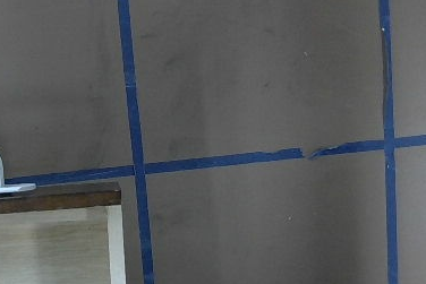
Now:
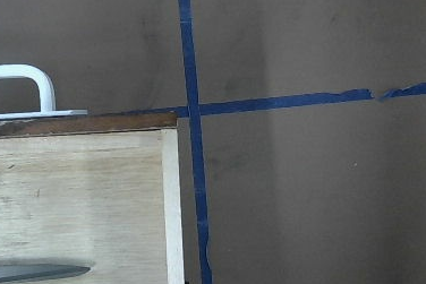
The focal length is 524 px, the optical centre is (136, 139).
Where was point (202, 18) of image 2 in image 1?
[145, 83]
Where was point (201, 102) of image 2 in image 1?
[145, 161]
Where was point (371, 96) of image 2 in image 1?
[302, 155]
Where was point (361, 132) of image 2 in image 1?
[294, 189]
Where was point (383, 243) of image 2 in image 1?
out of view
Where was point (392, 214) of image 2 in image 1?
[324, 264]
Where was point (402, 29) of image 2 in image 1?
[328, 94]
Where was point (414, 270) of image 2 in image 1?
out of view
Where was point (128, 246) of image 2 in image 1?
out of view
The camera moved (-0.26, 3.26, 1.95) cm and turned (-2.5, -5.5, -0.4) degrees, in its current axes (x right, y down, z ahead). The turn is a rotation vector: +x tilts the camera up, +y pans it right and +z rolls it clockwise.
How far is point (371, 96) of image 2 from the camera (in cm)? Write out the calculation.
In image 1: (302, 155)
Lens distortion: small
Corrected for the turn = (302, 155) rotated by (2.5, 5.5, 0.4) degrees = (359, 134)
Shift in y = 134 - 96 = 38 px
Pixels from centre = 134 - 139 = -5 px
Depth = (focal length * move down - pixels from centre * move ahead) / shift = (524 * 3.26 - (-5) * 1.95) / 38 = (1708.24 - (-9.75)) / 38 = 1717.99 / 38 = 45.2 cm
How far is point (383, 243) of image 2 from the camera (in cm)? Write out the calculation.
In image 1: out of view, so can't triangulate
Estimated depth ~ 48.0 cm
